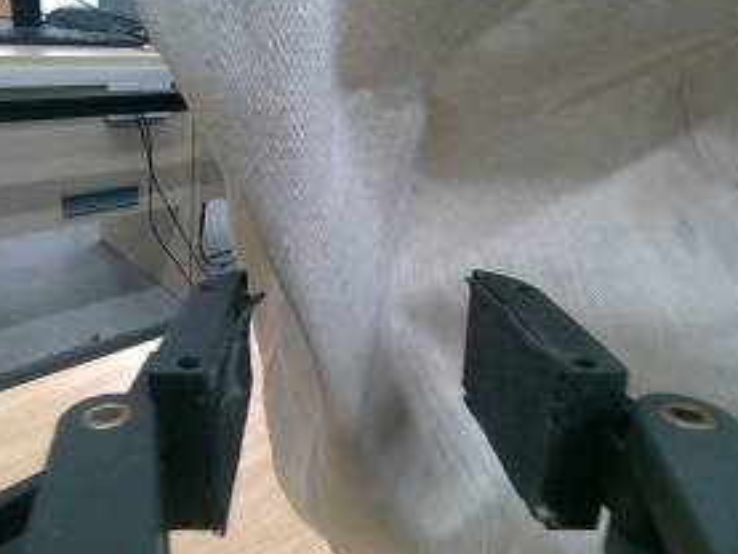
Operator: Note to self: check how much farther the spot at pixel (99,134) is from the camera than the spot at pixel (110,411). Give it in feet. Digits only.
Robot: 4.3
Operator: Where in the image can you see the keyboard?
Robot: (54,30)
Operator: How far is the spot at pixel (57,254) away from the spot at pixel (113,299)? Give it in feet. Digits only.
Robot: 1.3
